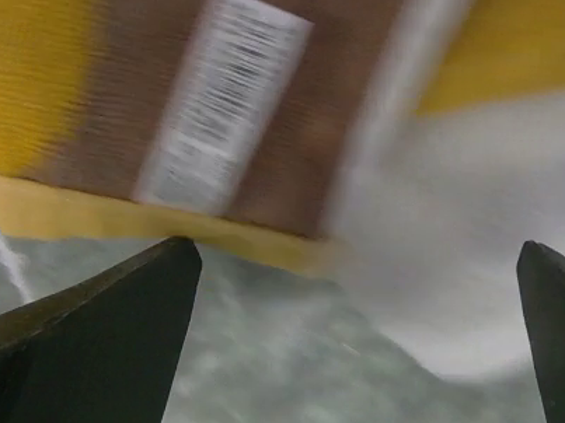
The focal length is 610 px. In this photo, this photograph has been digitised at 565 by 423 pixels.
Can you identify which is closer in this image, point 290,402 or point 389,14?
point 389,14

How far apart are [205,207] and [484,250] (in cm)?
8.9

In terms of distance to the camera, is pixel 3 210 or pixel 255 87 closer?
pixel 255 87

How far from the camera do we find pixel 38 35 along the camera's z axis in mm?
118

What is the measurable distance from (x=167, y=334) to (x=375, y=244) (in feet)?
0.209

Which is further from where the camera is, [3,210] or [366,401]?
[366,401]

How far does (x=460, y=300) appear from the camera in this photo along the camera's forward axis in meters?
0.176

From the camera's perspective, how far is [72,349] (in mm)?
97

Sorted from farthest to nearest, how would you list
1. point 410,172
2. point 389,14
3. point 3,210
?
1. point 410,172
2. point 3,210
3. point 389,14

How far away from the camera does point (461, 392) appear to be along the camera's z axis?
0.187 meters

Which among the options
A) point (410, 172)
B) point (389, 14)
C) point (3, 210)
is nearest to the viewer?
point (389, 14)

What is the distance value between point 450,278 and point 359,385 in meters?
0.045

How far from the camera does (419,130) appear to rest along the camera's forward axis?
160 millimetres

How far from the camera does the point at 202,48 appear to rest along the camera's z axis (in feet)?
0.365

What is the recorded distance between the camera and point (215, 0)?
0.360 feet

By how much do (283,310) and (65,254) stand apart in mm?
62

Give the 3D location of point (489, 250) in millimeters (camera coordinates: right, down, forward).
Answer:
(61, 11, 170)

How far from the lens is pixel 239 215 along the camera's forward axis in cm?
12.3

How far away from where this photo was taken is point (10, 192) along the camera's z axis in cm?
13.2

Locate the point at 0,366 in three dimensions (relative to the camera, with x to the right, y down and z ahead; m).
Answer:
(-0.034, 0.019, 0.081)

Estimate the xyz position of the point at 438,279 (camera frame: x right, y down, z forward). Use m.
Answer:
(0.046, 0.020, 0.174)

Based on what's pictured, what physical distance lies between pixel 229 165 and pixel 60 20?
4.0 cm

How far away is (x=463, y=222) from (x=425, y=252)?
0.014m
